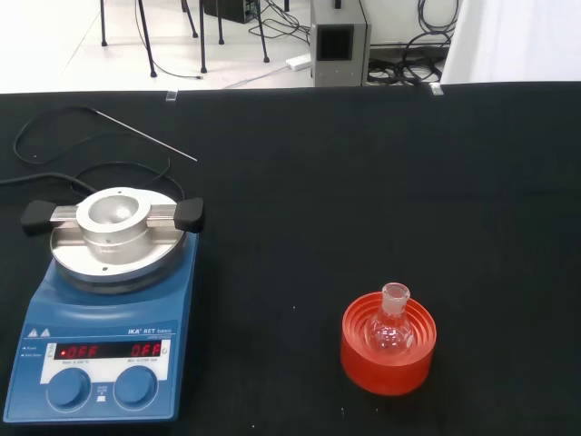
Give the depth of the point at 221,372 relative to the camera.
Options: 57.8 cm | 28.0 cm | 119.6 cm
57.8 cm
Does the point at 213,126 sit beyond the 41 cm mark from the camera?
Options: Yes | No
Yes
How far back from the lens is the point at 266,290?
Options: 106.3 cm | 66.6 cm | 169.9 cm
66.6 cm
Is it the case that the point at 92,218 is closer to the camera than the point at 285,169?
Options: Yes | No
Yes
